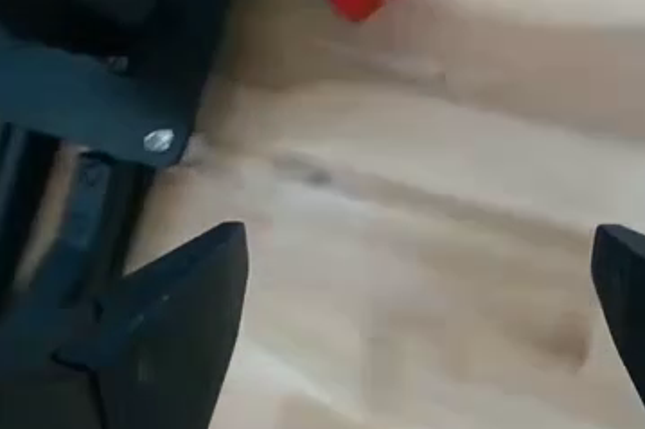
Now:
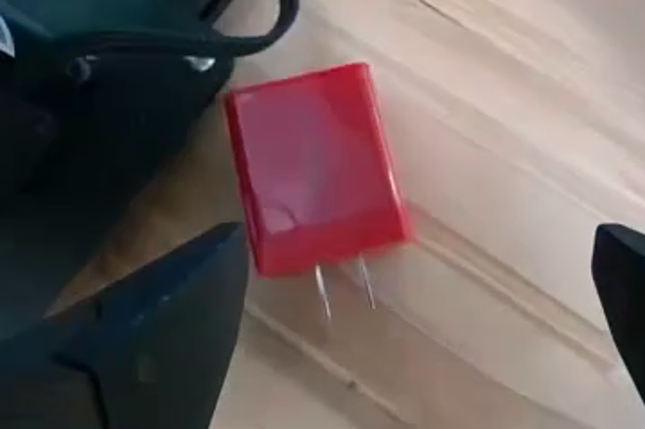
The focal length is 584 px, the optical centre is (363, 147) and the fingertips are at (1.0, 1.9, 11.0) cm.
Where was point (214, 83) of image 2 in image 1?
out of view
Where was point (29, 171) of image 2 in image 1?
[152, 9]
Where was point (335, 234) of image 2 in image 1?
out of view
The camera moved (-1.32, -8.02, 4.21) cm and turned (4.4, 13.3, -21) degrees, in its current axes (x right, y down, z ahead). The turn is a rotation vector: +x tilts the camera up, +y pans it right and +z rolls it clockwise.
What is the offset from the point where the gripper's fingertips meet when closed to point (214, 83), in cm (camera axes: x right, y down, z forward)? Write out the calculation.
In image 1: out of view, so can't triangulate
Estimated depth: about 17.5 cm
Right of the camera = (x - centre x) * depth / focal length = (214 - 363) * 17.5 / 584 = -4.5 cm
Down from the camera = (y - centre y) * depth / focal length = (83 - 147) * 17.5 / 584 = -1.9 cm
Offset = (right, down, depth) - fingertips = (-4.5, -1.9, 17.5) - (1.0, 1.9, 11.0) = (-5.5, -3.8, 6.5) cm
Would the fingertips close on that exact spot? no
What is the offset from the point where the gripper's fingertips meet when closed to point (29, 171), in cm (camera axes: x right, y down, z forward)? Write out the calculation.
In image 1: (152, 9)
Lens distortion: small
Without the rotation = (152, 9) rotated by (-4.4, -13.3, 21) degrees = (56, -55)
Disparity in y = -55 - 171 = -226 px
Pixels from centre = -55 - 147 = -202 px
Depth = (focal length * move down - pixels from centre * move ahead) / disparity = (584 * (-8.02) - (-202) * 4.21) / (-226) = (-4683.68 - (-850.42)) / (-226) = -3833.26 / (-226) = 17.0 cm
Right of the camera = (x - centre x) * depth / focal length = (29 - 363) * 17.0 / 584 = -9.7 cm
Down from the camera = (y - centre y) * depth / focal length = (171 - 147) * 17.0 / 584 = 0.7 cm
Offset = (right, down, depth) - fingertips = (-9.7, 0.7, 17.0) - (1.0, 1.9, 11.0) = (-10.7, -1.2, 6.0) cm
Would the fingertips close on that exact spot? no
